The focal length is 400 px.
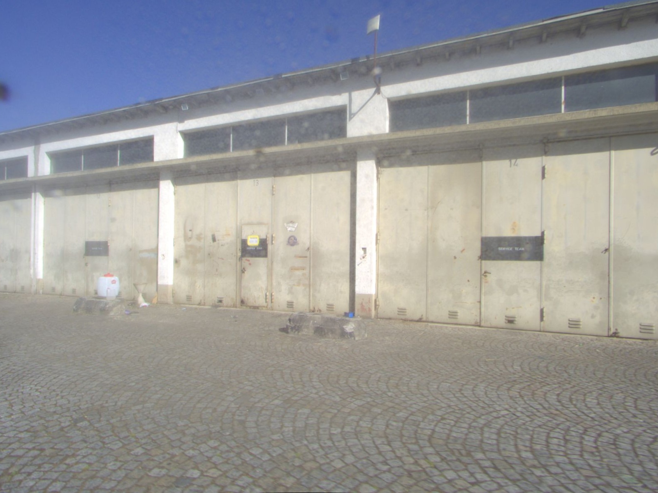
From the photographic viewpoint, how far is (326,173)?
9746 mm

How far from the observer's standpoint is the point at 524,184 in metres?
8.19

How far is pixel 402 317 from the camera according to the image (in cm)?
897

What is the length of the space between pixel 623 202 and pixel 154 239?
11.3 metres

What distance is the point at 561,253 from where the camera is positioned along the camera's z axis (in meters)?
7.94

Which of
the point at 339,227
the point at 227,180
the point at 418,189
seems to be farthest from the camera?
the point at 227,180

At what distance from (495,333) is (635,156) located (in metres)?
3.91

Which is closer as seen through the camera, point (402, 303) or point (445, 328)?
point (445, 328)

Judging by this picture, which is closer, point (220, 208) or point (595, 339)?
point (595, 339)

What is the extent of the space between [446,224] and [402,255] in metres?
1.09

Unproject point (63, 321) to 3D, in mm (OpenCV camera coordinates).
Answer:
(-5728, 1553, 8344)

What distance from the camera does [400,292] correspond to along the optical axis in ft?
29.5

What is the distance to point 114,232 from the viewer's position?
12.4 meters

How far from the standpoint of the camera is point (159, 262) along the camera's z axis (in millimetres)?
11491

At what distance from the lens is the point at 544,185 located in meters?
8.07

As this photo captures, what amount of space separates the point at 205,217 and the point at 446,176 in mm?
6424

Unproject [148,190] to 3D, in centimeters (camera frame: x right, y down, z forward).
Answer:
(-546, -164, 1194)

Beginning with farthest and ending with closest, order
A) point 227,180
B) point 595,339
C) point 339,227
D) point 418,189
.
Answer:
point 227,180
point 339,227
point 418,189
point 595,339

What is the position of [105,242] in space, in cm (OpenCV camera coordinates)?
(-717, -12, 1254)

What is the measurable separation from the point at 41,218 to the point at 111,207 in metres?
3.40

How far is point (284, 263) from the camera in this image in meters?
10.1

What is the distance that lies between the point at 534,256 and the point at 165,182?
9.60 metres
